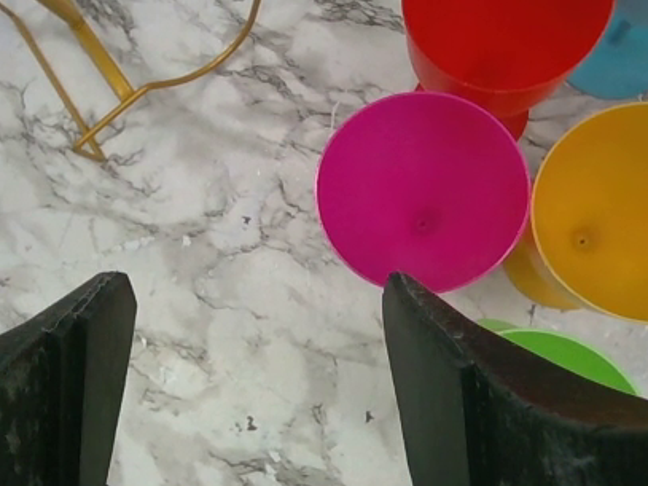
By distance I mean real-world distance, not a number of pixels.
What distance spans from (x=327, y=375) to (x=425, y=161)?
0.587 ft

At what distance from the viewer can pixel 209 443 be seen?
42.8 centimetres

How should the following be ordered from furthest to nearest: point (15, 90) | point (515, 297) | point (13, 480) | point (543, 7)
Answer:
point (15, 90), point (515, 297), point (543, 7), point (13, 480)

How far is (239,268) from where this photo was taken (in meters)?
0.43

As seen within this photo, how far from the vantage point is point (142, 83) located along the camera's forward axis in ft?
1.50

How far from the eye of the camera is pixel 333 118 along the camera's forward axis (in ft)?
1.41

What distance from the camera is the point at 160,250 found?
1.456 ft

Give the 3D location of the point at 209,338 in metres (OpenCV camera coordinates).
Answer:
(-0.080, 0.066, 0.433)

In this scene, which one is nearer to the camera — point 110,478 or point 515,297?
point 515,297

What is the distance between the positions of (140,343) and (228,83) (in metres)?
0.20

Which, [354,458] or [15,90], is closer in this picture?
[354,458]

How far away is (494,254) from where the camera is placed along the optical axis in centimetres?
25.4

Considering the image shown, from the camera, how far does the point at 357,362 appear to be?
1.363 ft

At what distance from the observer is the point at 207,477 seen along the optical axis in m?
0.43

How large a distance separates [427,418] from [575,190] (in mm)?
241

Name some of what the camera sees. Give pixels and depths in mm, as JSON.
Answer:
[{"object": "table", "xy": [250, 348], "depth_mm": 428}]

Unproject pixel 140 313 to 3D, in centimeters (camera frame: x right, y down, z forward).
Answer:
(-13.1, 5.0, 44.3)

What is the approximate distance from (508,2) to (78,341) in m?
0.26
